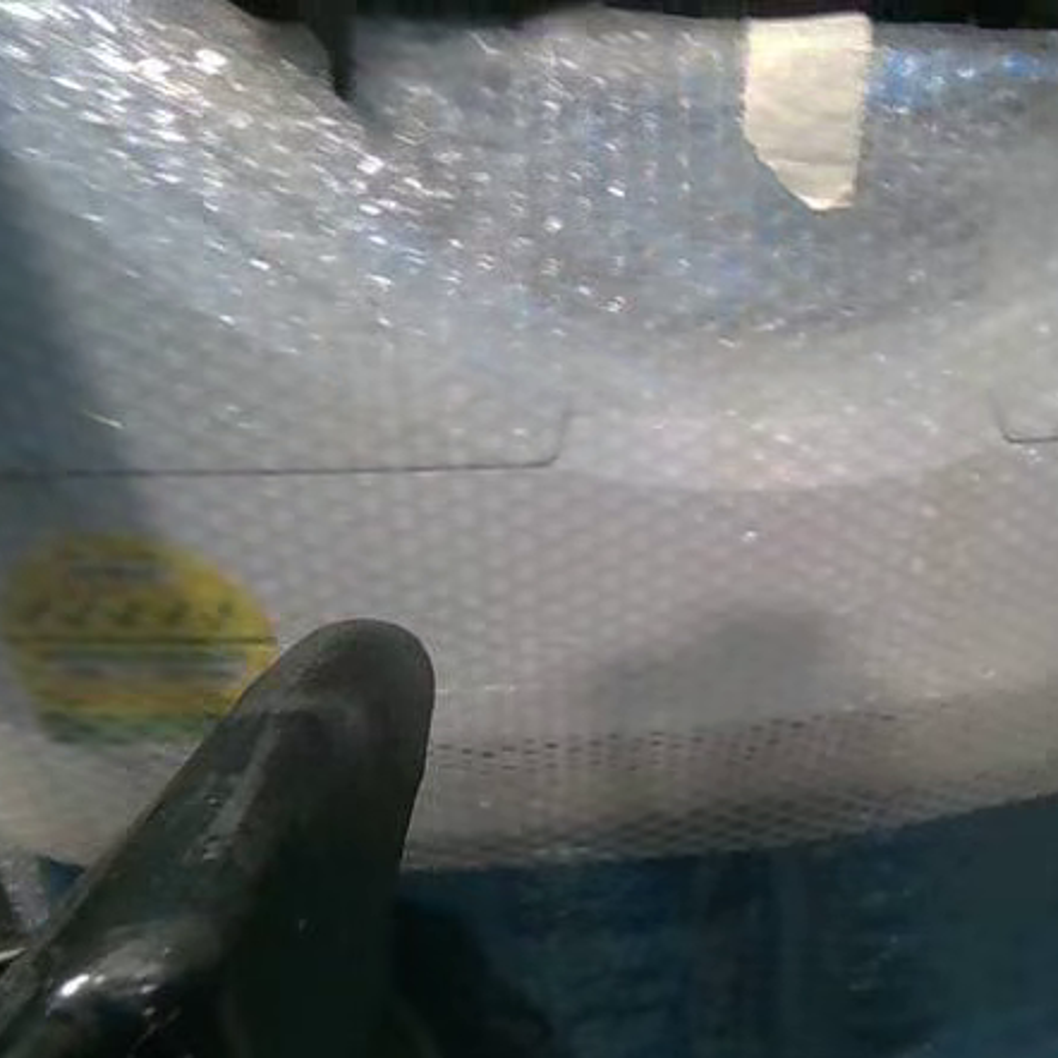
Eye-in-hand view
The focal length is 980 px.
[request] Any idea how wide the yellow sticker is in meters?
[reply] About 0.082 meters
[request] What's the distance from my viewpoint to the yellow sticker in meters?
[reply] About 0.299 meters
